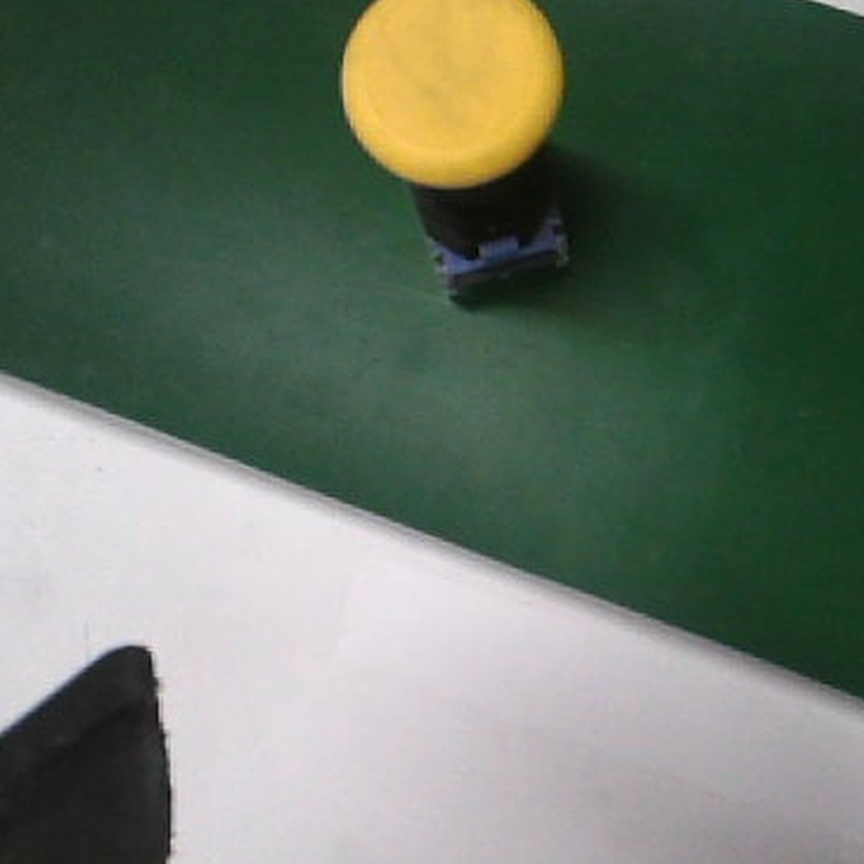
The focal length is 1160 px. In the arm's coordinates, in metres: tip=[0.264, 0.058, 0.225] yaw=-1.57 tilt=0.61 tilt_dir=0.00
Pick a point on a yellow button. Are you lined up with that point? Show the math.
Yellow button: pixel (460, 112)
Where the gripper would land if lowered vertically: (558, 710)
Gap right in the picture ≈ -0.013 m
Gap up in the picture ≈ 0.094 m
Picture right, in the arm's axes = (cos(yaw), sin(yaw)) = (cos(-1.57), sin(-1.57)) = (0.001, -1.000)
Picture up, in the arm's axes = (-sin(yaw), cos(yaw)) = (1.000, 0.001)
Move = gap right * picture right + gap up * picture up = -0.013 * (0.001, -1.000) + 0.094 * (1.000, 0.001) = (0.094, 0.013) m
New position = tip + move = (0.264, 0.058) + (0.094, 0.013) = (0.358, 0.071) m
Distance to move = sqrt(0.094^2 + 0.013^2) = 0.095 m
Lined up (within 0.02 m)? 0.095 >= 0.02, so no
